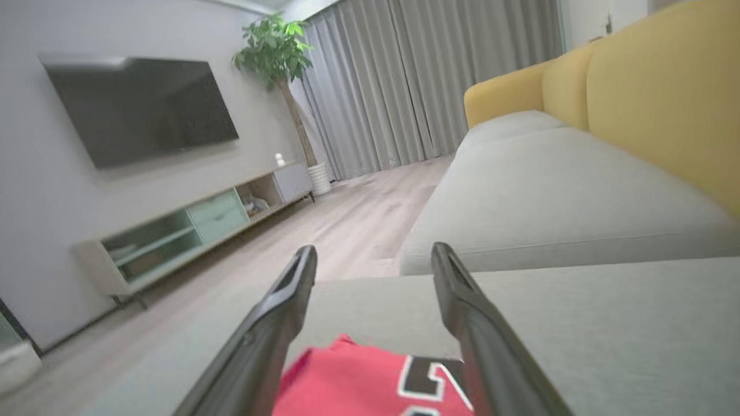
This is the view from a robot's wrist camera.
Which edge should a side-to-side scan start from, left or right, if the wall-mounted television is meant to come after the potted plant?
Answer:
right
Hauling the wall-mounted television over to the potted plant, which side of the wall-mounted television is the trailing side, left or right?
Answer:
left
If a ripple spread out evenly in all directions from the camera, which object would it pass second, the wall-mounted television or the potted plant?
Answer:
the potted plant
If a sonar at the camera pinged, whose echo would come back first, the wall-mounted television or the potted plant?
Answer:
the wall-mounted television
